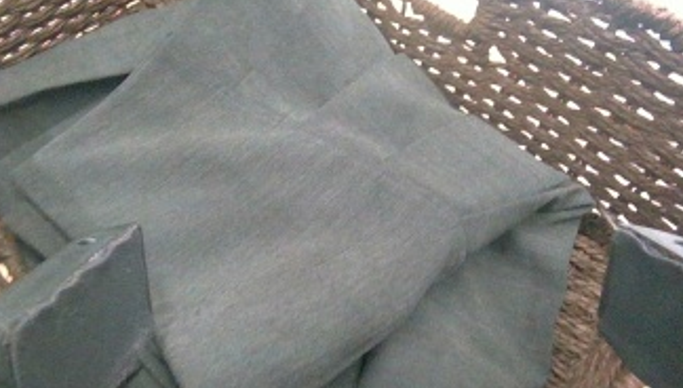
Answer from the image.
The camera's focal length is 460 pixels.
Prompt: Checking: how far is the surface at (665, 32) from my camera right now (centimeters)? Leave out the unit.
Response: 18.7

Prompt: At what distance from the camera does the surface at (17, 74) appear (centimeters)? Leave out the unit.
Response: 25.2

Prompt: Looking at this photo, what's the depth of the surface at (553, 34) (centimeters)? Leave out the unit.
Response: 21.9

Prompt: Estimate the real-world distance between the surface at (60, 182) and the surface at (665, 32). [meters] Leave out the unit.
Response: 0.272

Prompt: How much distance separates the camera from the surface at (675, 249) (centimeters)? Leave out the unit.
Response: 7.4

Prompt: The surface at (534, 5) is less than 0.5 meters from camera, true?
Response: yes

